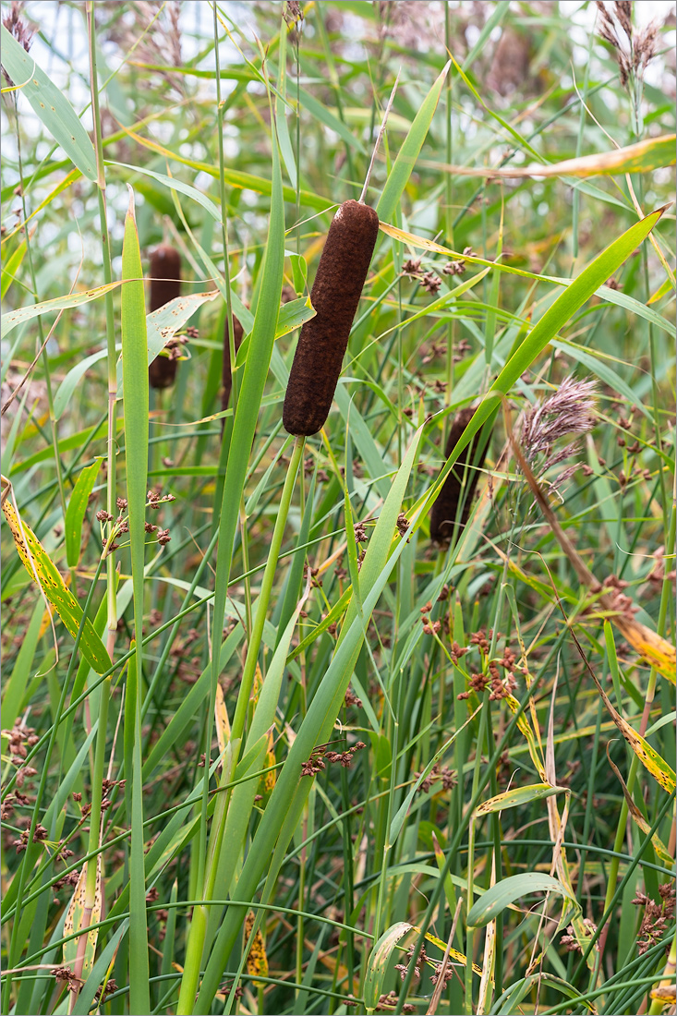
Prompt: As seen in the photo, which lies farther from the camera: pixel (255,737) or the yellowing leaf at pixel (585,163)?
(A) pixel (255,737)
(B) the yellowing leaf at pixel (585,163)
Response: A

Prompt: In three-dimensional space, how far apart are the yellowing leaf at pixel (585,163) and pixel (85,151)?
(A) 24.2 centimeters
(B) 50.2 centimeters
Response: B

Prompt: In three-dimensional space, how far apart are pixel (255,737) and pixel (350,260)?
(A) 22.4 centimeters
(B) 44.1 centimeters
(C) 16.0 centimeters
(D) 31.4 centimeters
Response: B

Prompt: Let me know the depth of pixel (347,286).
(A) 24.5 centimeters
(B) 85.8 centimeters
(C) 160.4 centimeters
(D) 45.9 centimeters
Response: B

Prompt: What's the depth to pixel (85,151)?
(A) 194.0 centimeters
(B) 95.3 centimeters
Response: B

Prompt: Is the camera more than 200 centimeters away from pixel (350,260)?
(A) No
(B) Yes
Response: A

